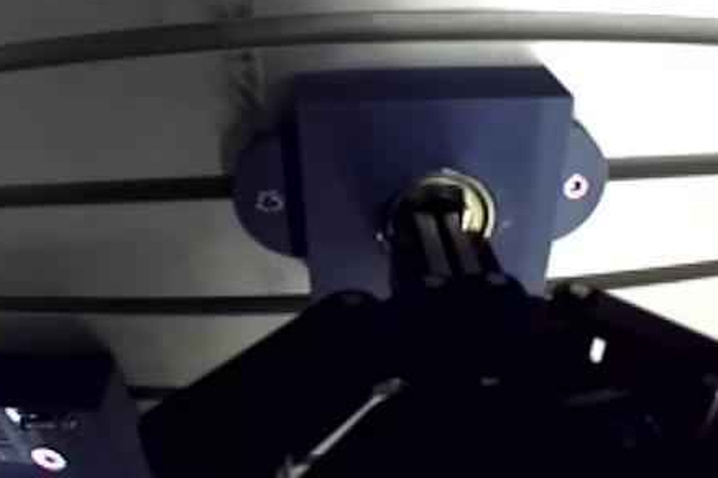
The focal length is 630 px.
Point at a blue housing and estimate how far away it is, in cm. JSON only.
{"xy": [354, 156], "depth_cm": 16.7}
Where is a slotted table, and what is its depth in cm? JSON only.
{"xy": [715, 58], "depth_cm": 17.8}
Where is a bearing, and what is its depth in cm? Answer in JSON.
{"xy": [477, 201], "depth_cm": 17.1}
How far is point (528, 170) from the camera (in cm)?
16.9
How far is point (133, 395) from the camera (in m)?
0.25
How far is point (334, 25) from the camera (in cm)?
17.9
